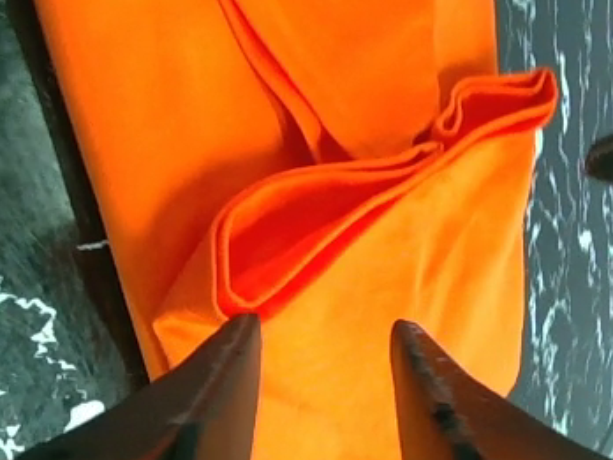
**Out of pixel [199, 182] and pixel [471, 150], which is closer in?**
pixel [199, 182]

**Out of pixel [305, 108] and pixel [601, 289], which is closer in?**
pixel [305, 108]

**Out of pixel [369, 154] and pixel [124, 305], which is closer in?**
pixel [124, 305]

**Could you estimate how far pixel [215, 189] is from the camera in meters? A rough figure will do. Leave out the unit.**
0.21

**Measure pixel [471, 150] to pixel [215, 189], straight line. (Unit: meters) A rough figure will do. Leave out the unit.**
0.12

